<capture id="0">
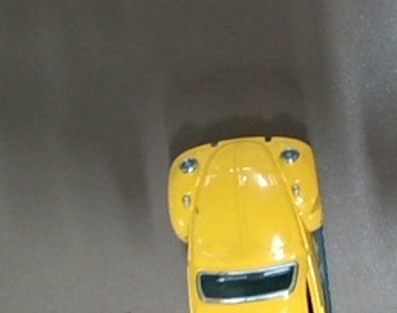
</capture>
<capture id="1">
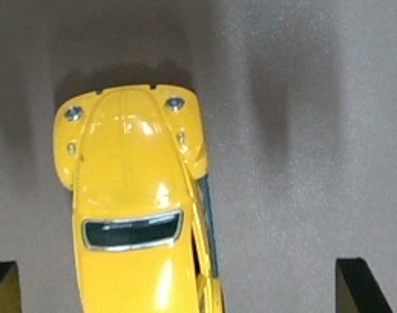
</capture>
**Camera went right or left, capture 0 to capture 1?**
Right.

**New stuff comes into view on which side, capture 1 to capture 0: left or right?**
Left.

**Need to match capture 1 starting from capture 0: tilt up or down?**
Down.

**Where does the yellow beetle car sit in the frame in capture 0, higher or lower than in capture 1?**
Lower.

